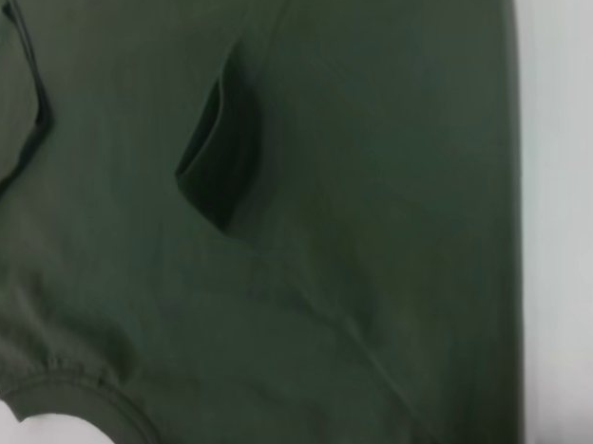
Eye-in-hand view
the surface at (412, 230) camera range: 22.6 cm
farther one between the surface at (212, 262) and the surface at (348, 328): the surface at (212, 262)
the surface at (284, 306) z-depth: 26.6 cm
